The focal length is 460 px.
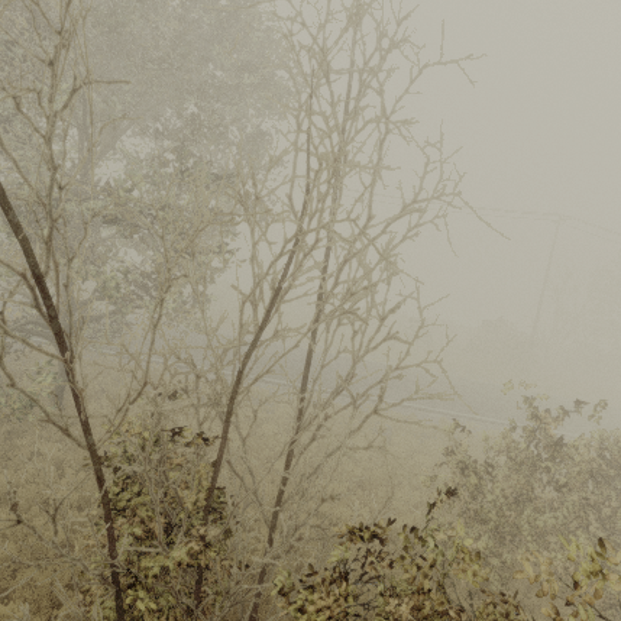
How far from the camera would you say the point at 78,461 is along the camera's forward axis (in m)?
12.6

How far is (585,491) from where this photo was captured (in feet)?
30.6

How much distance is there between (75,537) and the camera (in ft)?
33.3

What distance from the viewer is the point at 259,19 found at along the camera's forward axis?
12749 millimetres

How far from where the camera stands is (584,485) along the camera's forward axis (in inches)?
376

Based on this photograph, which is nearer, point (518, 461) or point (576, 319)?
point (518, 461)

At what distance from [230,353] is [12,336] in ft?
68.7

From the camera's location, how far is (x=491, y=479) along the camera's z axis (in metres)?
10.3

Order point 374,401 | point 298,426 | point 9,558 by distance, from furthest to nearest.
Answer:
point 374,401 > point 9,558 > point 298,426

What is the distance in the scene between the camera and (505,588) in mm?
9431

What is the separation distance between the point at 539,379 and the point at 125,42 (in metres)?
31.2

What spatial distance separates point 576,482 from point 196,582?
25.8ft

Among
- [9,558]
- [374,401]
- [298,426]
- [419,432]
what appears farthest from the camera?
[374,401]

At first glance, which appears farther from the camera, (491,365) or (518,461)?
(491,365)

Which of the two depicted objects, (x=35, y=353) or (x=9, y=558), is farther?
(x=35, y=353)

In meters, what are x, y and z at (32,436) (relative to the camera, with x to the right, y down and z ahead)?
(-7.32, 3.37, 13.24)

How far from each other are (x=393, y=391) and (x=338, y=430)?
6348mm

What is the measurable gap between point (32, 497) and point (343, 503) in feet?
23.1

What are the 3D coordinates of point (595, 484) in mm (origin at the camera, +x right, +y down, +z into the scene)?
(6522, 3962, 9939)

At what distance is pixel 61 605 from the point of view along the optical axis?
27.3 feet

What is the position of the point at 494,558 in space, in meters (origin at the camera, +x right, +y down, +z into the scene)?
(3.94, 5.26, 9.49)
